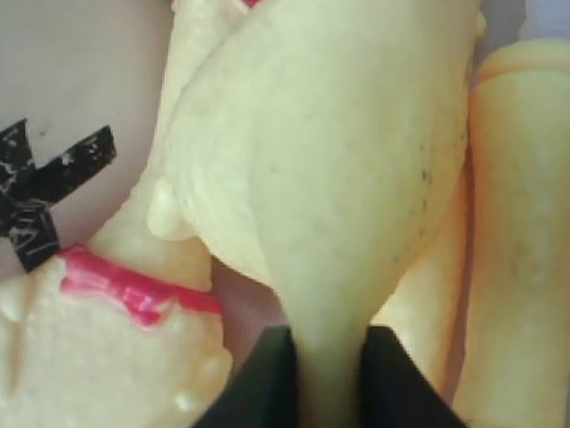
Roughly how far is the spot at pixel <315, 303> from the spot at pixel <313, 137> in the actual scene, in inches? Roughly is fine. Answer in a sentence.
The straight-line distance between the spot at pixel <315, 303> and the spot at pixel <313, 137> is 1 inch.
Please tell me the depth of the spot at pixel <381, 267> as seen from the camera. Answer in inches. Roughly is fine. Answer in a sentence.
Looking through the camera, the spot at pixel <381, 267> is about 4 inches away.
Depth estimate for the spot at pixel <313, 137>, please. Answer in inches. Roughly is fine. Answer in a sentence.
Looking through the camera, the spot at pixel <313, 137> is about 4 inches away.
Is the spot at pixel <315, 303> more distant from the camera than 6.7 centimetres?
Yep
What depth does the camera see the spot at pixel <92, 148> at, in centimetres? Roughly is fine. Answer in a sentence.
Along the camera's viewing axis, the spot at pixel <92, 148> is 20 centimetres out.
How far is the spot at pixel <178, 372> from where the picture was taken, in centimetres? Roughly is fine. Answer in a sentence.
The spot at pixel <178, 372> sits 17 centimetres from the camera.
